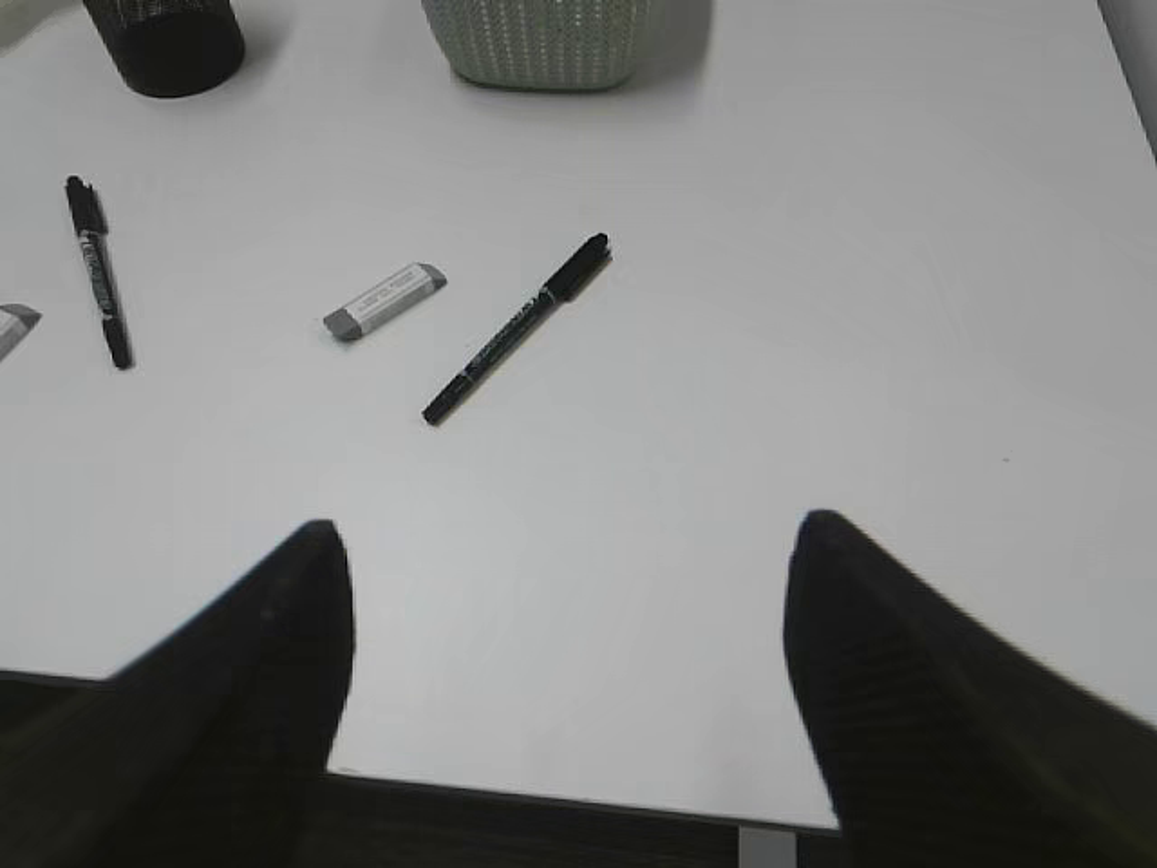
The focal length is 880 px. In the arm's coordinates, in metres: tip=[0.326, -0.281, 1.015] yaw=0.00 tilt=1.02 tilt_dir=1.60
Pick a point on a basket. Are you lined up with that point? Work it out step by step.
Basket: pixel (534, 40)
Where the gripper would land if lowered straight down: (600, 848)
Offset right in the image ≈ -0.024 m
Offset up in the image ≈ 0.400 m
Image right, in the arm's axes = (cos(yaw), sin(yaw)) = (cos(0.00), sin(0.00)) = (1.000, 0.000)
Image up, in the arm's axes = (-sin(yaw), cos(yaw)) = (0.000, 1.000)
Move = offset right × image right + offset up × image up = -0.024 × (1.000, 0.000) + 0.400 × (0.000, 1.000) = (-0.024, 0.400) m
Goal = tip + move = (0.326, -0.281) + (-0.024, 0.400) = (0.302, 0.119) m
Length of the move = √((-0.024)² + 0.400²) = 0.401 m
Lined up (within 0.02 m)? 0.401 ≥ 0.02, so no
